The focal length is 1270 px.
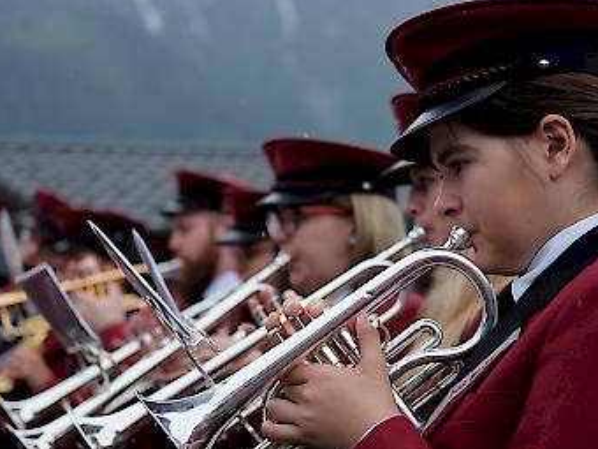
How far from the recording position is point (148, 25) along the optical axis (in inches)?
2047

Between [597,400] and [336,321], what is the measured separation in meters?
0.51

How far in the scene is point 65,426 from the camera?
4.44 meters

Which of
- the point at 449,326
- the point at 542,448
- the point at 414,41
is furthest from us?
the point at 449,326

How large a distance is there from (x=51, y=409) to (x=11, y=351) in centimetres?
140

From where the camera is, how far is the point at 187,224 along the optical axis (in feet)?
21.9

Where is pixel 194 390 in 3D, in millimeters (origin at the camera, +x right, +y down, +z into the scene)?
(-308, 487, 3722)

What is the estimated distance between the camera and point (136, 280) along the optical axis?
8.48 ft

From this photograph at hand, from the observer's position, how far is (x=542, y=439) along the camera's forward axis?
6.64 feet

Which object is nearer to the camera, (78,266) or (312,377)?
(312,377)

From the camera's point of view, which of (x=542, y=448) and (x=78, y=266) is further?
(x=78, y=266)

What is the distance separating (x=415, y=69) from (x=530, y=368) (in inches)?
25.2

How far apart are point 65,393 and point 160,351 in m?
0.54

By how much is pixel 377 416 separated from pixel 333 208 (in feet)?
8.09

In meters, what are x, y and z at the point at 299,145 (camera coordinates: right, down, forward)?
(0.00, -0.30, 4.77)

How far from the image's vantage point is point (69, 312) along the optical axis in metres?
4.47

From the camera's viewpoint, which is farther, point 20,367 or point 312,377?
point 20,367

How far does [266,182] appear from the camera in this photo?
60.0ft

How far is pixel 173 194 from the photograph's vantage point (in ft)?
56.9

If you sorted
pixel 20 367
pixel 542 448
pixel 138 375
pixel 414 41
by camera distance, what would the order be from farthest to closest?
1. pixel 20 367
2. pixel 138 375
3. pixel 414 41
4. pixel 542 448

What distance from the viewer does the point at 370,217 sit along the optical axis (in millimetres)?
4649

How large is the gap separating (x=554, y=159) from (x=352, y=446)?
0.63 metres

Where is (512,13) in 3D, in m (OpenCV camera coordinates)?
(0.39, -0.38, 2.29)
